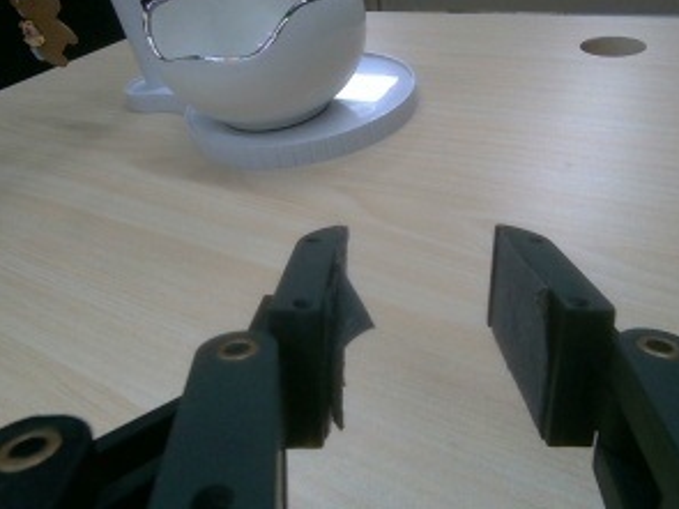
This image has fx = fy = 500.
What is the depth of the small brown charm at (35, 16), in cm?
35.9
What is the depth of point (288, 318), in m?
0.074
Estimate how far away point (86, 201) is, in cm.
30.8
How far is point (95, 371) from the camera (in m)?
0.198
